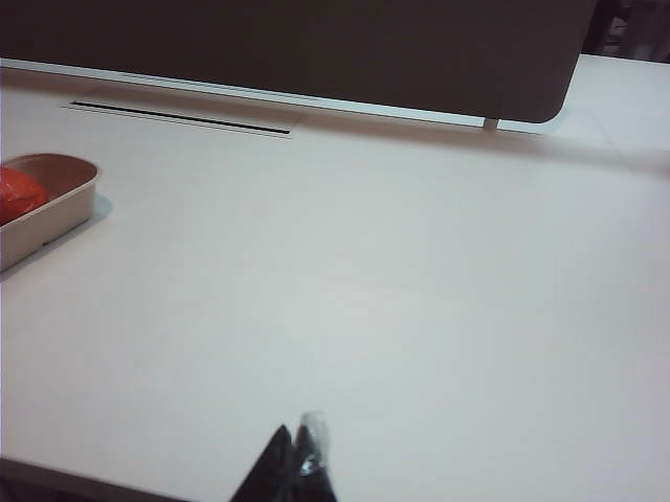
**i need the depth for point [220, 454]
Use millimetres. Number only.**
305

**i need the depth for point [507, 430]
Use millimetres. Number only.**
335

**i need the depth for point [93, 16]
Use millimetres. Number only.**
834

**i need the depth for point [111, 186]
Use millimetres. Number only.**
580

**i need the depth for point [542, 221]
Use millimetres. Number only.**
586

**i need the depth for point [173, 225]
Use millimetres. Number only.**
519

